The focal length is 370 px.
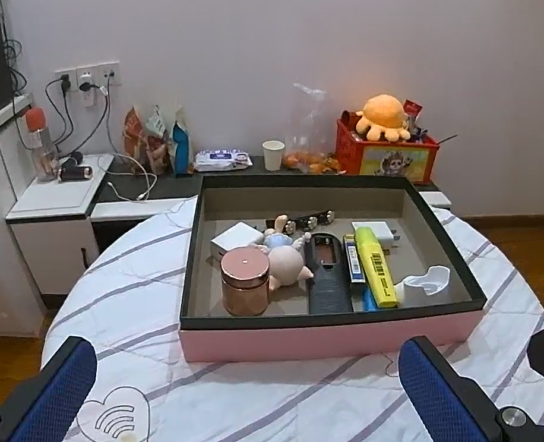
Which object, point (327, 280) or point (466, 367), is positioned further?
point (327, 280)

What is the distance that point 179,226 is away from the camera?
46.5cm

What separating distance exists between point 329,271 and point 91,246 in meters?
0.919

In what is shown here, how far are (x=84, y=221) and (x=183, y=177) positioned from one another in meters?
0.367

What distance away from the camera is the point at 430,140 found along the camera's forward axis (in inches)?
47.52

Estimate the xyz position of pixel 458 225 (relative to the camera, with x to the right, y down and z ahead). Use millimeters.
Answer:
(278, 5, 494)

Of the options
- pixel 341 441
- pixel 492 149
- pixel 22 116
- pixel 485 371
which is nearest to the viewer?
pixel 341 441

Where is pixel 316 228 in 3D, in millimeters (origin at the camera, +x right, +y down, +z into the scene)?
(58, 9, 471)

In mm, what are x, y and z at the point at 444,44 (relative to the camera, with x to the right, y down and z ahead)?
(680, -684, 1194)

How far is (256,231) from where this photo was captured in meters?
0.422

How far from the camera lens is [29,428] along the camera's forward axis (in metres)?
0.060

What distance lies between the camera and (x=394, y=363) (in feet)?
1.013

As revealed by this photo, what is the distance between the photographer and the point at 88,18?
0.992 meters

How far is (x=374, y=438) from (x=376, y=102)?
1.100 metres

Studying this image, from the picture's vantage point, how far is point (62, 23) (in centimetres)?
98.0

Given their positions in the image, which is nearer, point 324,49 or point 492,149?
point 324,49

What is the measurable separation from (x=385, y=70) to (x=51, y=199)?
4.085 ft

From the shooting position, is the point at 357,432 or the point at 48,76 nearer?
the point at 357,432

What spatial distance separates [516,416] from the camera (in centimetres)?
6.5

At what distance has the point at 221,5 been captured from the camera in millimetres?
1048

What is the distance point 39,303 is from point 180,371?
115.5 cm

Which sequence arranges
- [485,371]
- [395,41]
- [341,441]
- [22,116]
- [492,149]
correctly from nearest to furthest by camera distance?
[341,441] → [485,371] → [22,116] → [395,41] → [492,149]

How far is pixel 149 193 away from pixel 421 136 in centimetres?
96.4
